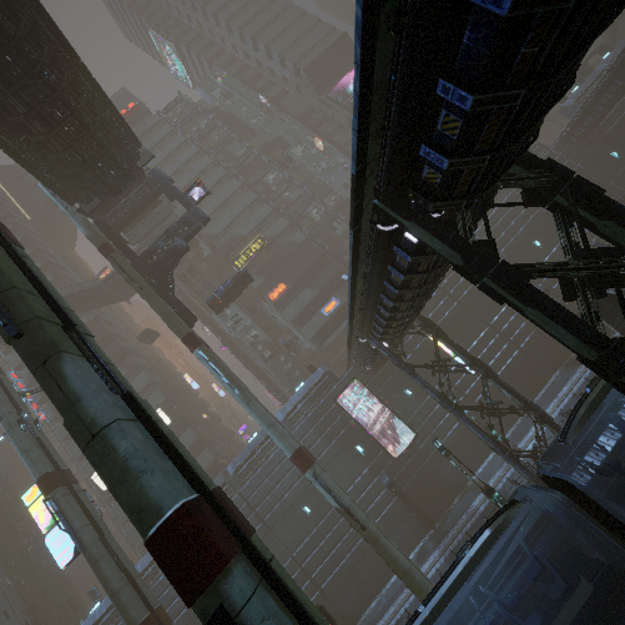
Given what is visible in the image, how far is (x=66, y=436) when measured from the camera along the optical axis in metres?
46.6

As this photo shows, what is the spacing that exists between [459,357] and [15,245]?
792 inches

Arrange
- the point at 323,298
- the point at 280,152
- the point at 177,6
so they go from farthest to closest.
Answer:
the point at 177,6 → the point at 280,152 → the point at 323,298

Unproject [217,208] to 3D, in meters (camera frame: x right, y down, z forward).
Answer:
(-12.66, -13.85, 51.24)

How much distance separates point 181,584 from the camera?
19.6ft

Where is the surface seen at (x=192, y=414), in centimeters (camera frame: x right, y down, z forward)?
(-1536, 1280, 5105)

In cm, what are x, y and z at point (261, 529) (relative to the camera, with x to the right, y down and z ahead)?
(-407, 1657, 3205)

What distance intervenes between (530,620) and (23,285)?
43.7 ft

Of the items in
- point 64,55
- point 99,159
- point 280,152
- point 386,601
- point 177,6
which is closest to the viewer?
point 64,55

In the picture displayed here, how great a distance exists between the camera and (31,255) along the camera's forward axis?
5407cm

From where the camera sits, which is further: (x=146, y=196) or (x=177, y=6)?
(x=177, y=6)

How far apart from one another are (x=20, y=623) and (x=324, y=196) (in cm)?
6063

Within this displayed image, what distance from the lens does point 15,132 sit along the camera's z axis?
694 inches

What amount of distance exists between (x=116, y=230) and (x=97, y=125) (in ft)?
38.1

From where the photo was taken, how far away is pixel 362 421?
110ft

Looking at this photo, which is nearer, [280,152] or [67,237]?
[280,152]

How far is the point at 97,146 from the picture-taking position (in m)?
20.0

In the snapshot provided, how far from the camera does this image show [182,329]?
23.4 meters

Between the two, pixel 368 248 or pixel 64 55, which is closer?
pixel 368 248

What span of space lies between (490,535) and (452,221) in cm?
770

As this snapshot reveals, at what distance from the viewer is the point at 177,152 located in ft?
178

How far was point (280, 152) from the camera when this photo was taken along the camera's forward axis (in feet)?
190

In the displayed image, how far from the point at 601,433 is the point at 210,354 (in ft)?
64.2
